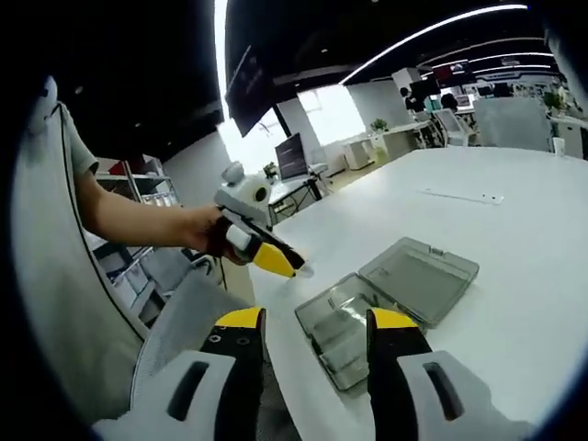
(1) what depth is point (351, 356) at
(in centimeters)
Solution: Roughly 19.9 centimeters
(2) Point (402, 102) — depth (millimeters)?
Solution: Roughly 4671 millimeters
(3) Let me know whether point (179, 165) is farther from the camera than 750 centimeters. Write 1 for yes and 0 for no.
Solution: 0
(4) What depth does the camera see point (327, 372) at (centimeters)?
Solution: Roughly 20.0 centimeters
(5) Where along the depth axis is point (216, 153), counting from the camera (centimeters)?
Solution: Roughly 382.9 centimeters
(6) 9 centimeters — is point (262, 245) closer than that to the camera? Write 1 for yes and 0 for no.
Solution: 0
